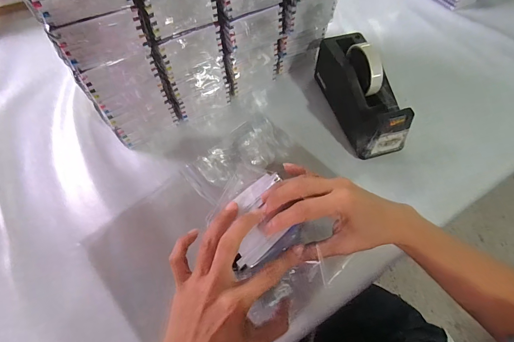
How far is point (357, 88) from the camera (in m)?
0.471
